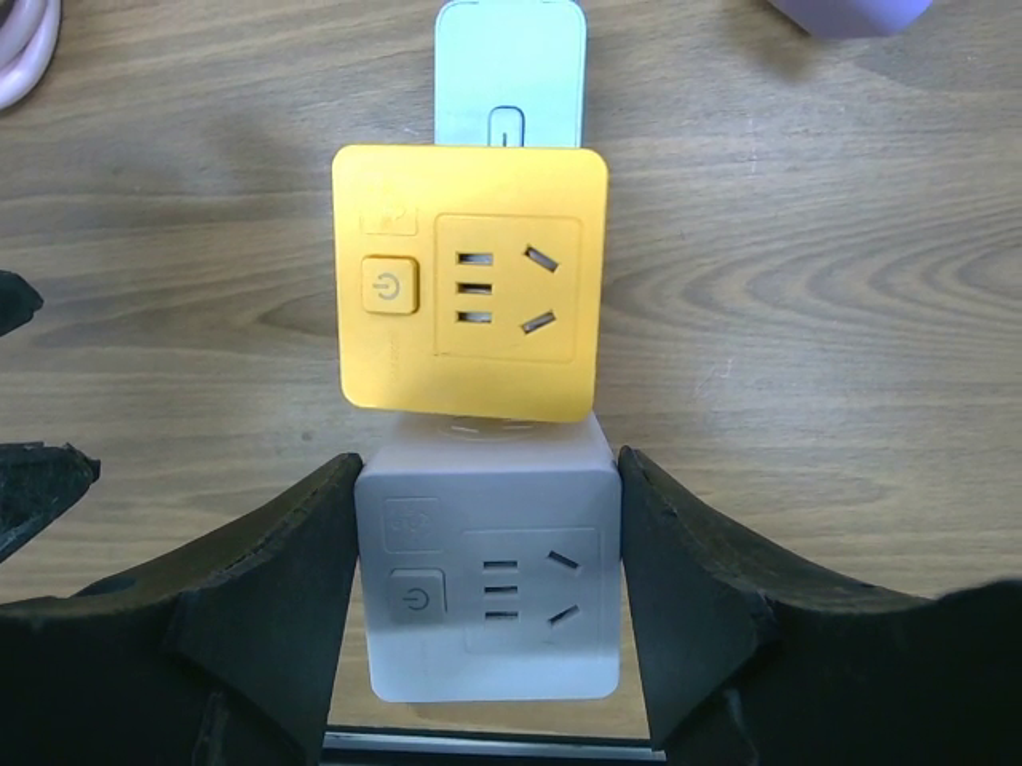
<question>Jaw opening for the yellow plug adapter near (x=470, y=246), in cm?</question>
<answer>Close to 5.7cm.</answer>
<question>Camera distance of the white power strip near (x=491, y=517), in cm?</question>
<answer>I'd estimate 13.5cm.</answer>
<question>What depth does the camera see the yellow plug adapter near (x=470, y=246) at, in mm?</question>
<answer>133mm, roughly.</answer>
